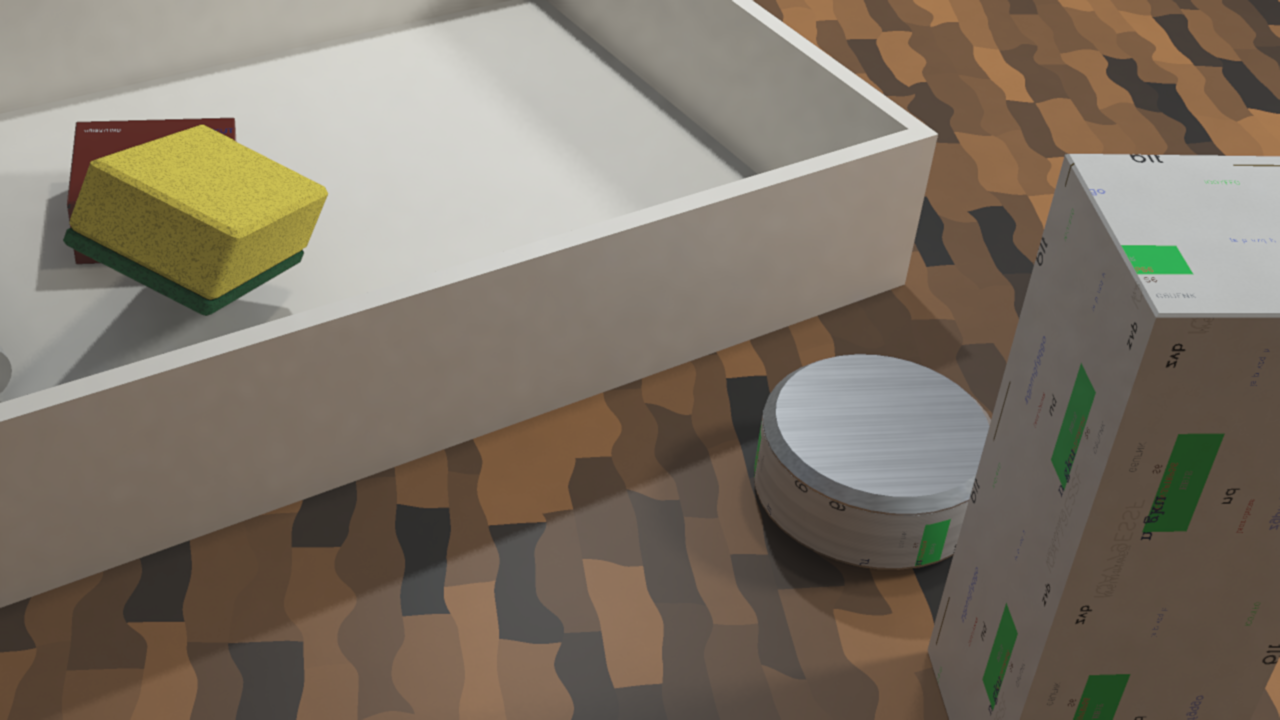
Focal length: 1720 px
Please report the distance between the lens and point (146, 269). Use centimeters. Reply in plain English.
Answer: In camera coordinates, point (146, 269) has a depth of 59.8 centimeters.
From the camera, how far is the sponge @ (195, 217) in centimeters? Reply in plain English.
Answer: In camera coordinates, the sponge @ (195, 217) has a depth of 58.8 centimeters.
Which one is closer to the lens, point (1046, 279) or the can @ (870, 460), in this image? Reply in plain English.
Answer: The nearer to the camera, of point (1046, 279) and the can @ (870, 460), is point (1046, 279).
